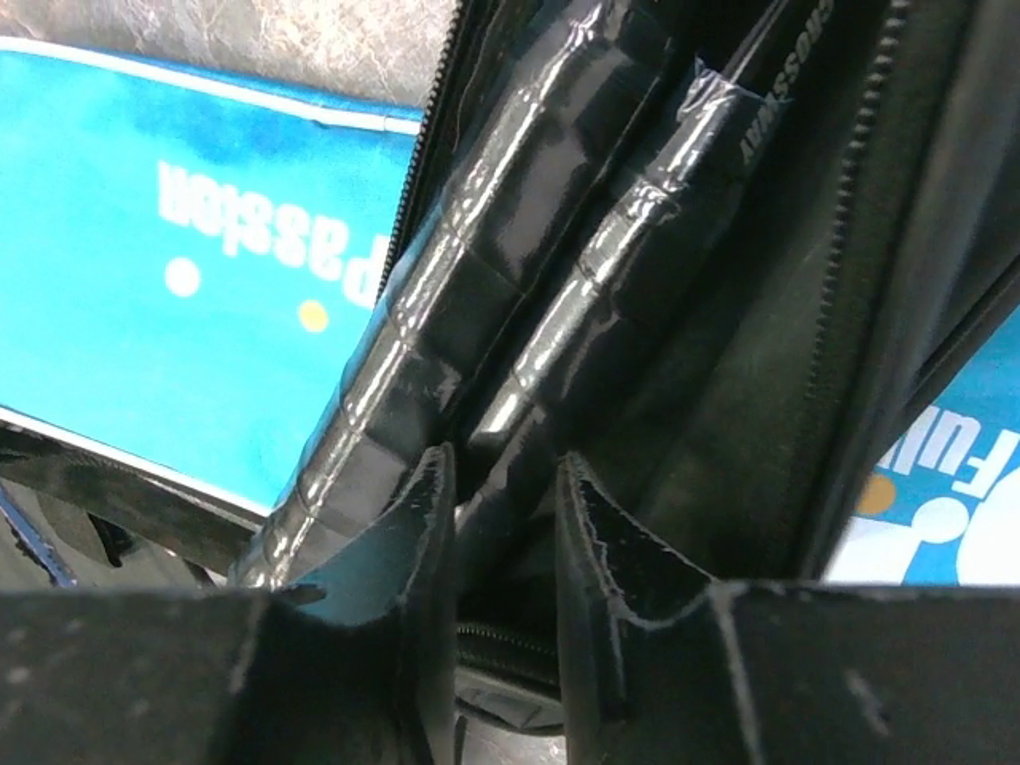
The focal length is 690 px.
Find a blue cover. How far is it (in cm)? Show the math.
Pixel: (131, 207)
Opposite edges: (64, 441), (161, 64)
Size in pixels = sqrt((161 - 64)^2 + (441 - 64)^2) = 389 px
Actual size ≈ 10.8 cm
Distance = focal length * actual size / size in pixels = 690 * 10.8 / 389 = 19.2 cm
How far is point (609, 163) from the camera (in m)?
0.114
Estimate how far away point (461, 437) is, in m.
0.132
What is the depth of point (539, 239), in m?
0.118
